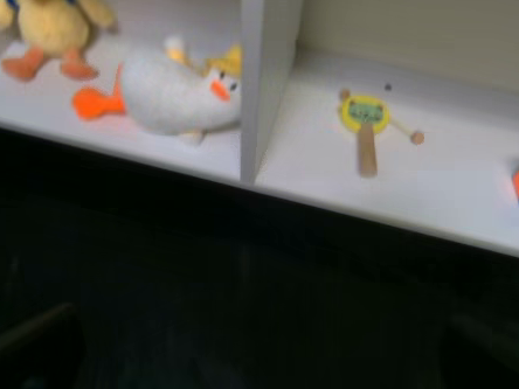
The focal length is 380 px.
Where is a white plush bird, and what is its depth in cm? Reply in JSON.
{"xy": [180, 99], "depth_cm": 32.6}
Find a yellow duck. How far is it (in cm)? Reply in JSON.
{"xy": [50, 6], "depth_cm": 37.2}
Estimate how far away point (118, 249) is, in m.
0.409
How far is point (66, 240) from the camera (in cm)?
41.1
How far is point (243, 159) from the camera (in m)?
0.331
